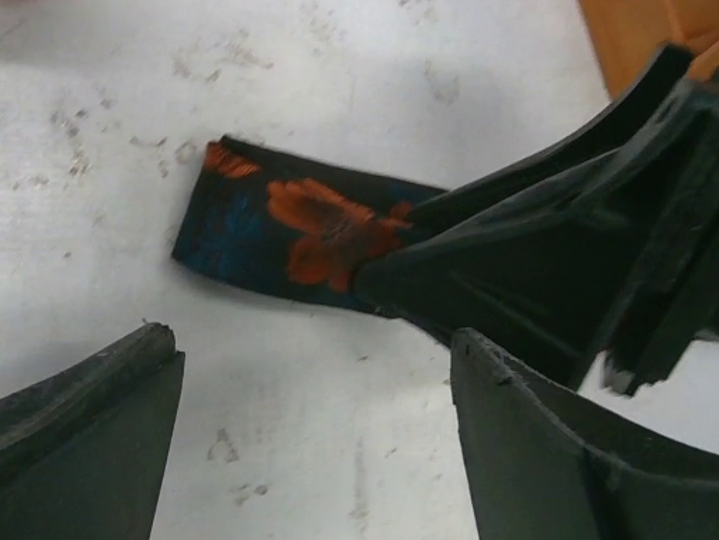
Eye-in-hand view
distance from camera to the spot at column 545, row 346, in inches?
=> 7.3 inches.
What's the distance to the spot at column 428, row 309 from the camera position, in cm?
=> 20.4 centimeters.
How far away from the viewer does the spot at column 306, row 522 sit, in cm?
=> 25.2 centimeters.
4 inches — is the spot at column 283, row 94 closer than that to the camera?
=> No.
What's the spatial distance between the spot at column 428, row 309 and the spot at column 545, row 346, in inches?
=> 1.5 inches.
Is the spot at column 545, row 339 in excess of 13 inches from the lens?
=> No.
